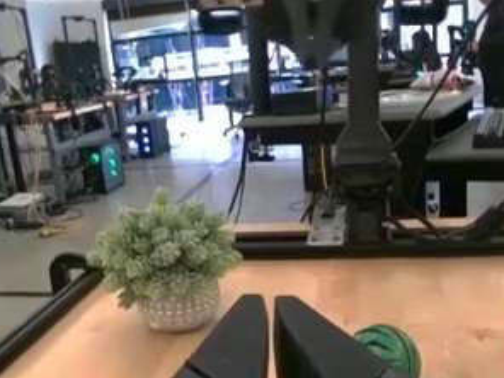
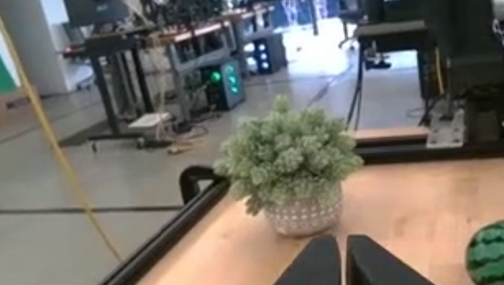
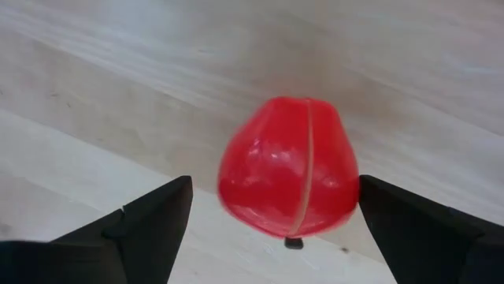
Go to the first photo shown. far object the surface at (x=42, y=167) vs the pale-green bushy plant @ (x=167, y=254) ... the surface at (x=42, y=167)
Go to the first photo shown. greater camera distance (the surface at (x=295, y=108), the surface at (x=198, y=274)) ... the surface at (x=295, y=108)
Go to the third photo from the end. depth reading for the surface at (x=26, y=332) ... 58 centimetres
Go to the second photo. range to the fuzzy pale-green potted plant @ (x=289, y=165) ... 53 centimetres
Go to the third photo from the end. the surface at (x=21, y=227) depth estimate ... 421 centimetres
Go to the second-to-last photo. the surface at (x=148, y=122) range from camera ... 469 centimetres
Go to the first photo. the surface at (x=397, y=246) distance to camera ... 76 centimetres
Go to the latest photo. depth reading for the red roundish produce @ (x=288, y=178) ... 9 centimetres
